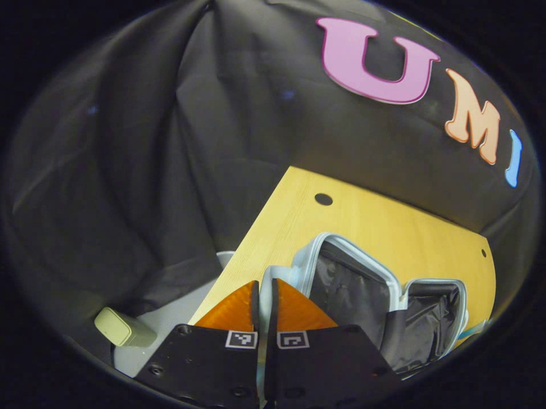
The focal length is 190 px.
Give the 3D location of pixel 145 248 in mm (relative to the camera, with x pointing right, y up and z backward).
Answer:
(-456, -177, -520)

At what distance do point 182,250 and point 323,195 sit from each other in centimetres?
59.9

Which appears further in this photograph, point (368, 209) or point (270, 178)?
point (270, 178)

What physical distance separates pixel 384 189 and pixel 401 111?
0.302 m

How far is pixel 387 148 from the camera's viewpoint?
0.430 m

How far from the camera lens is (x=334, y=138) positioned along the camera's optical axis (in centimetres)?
47.5

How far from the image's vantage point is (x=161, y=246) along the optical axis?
0.588 metres

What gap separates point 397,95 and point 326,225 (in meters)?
0.442

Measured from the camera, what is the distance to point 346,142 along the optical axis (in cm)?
47.1

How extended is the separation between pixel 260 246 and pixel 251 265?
5.3 centimetres

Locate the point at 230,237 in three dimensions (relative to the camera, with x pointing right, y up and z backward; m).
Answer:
(-0.214, -0.188, -0.876)

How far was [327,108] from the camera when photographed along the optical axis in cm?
41.4

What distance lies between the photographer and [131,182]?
0.401 m

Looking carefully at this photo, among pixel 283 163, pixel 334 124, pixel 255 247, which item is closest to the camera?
pixel 255 247

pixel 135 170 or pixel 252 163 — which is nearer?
pixel 135 170

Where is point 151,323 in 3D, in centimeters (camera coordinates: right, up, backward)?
(-56.7, -63.0, -52.2)

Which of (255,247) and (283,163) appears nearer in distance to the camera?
(255,247)

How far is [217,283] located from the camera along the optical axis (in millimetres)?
277

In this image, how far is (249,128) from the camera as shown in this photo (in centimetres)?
52.6

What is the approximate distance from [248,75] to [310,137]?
0.284 meters

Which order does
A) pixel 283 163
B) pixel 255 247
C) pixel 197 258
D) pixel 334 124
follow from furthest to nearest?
1. pixel 197 258
2. pixel 283 163
3. pixel 334 124
4. pixel 255 247

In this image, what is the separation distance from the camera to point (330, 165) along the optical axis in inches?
21.73

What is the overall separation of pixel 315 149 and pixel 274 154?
136 millimetres
